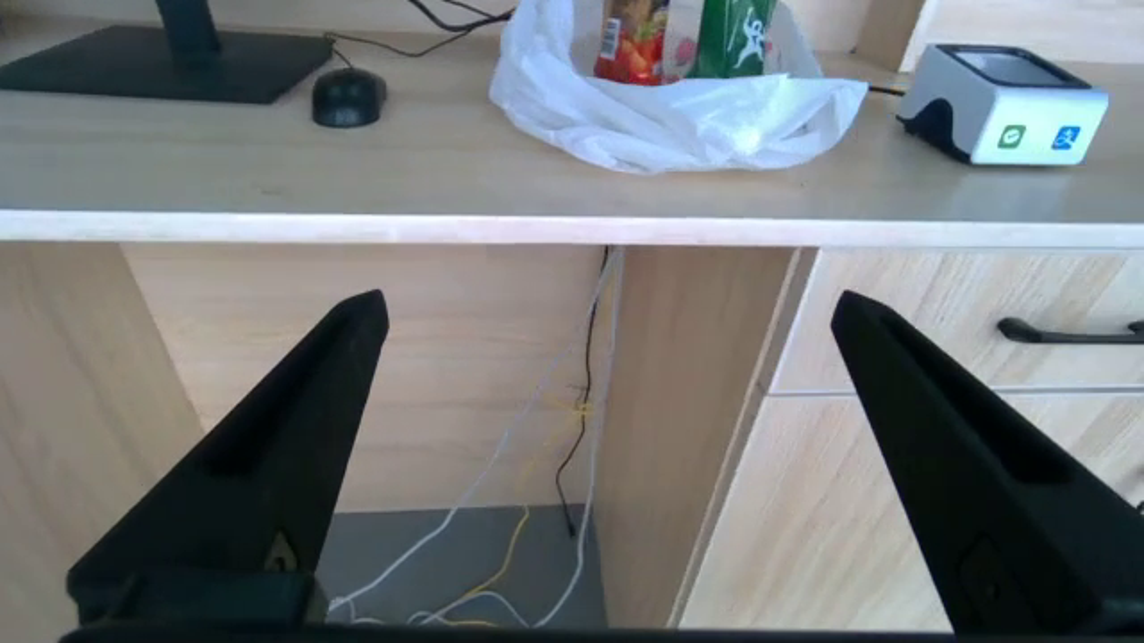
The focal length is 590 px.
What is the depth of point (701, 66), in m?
0.491
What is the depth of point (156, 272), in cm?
83.6
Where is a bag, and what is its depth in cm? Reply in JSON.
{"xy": [764, 122], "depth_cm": 32.8}
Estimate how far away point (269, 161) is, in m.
0.380
